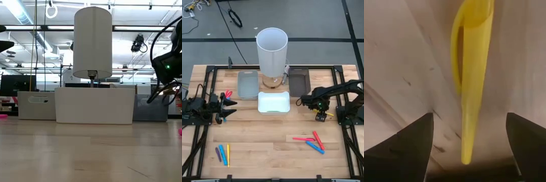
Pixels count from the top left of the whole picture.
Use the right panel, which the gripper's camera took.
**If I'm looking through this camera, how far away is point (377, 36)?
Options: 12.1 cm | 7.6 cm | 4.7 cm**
7.6 cm

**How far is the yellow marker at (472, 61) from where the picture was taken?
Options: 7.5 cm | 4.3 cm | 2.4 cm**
7.5 cm

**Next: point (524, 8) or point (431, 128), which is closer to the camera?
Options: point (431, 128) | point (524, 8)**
point (524, 8)

